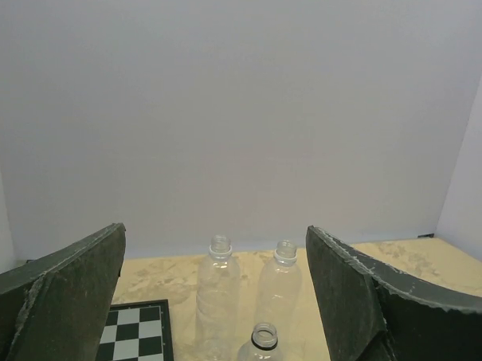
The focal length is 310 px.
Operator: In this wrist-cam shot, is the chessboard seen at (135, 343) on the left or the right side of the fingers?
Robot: Left
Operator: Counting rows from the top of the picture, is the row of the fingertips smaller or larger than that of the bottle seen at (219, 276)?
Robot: Smaller
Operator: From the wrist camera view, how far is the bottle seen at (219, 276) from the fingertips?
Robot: 30.0 cm
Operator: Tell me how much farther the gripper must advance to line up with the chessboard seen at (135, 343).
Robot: 5.4 cm
